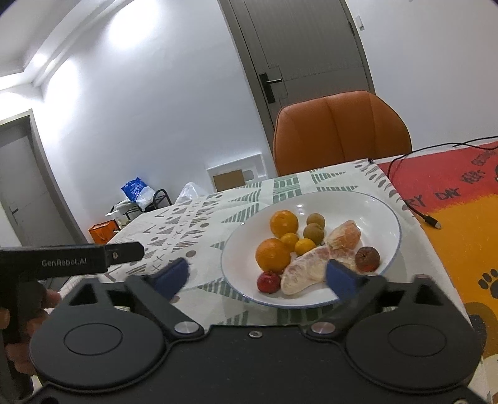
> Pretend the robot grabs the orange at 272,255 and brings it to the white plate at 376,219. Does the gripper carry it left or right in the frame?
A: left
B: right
B
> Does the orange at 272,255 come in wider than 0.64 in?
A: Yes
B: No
A
